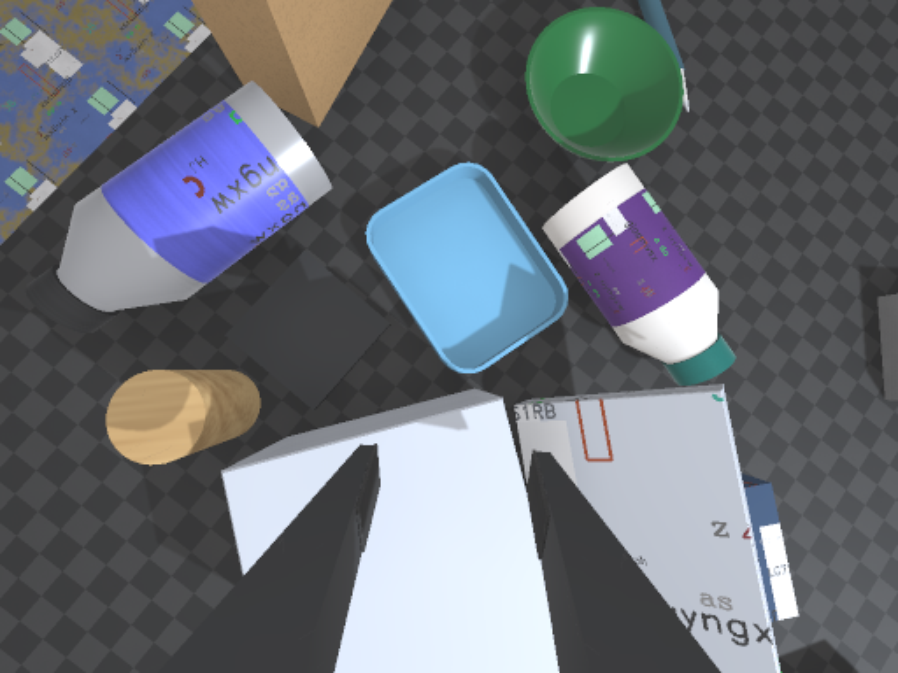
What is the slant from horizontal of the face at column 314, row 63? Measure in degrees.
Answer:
90 deg.
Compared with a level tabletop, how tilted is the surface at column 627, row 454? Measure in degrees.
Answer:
41 deg.
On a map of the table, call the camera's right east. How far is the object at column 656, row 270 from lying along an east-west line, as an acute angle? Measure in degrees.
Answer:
55 deg.
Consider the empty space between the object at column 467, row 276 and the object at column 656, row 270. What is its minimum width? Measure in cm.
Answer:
0.6 cm.
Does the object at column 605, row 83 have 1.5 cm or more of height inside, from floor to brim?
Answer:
Yes.
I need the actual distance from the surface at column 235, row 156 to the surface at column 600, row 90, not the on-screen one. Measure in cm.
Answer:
20.6 cm.
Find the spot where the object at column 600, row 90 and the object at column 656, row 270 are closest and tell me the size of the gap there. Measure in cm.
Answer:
0.6 cm.
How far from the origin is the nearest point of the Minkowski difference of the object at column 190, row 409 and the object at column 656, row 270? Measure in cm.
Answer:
17.3 cm.
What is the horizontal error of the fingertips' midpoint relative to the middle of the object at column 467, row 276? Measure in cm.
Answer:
8.7 cm.
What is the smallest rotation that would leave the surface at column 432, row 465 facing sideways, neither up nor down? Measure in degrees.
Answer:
90 deg.
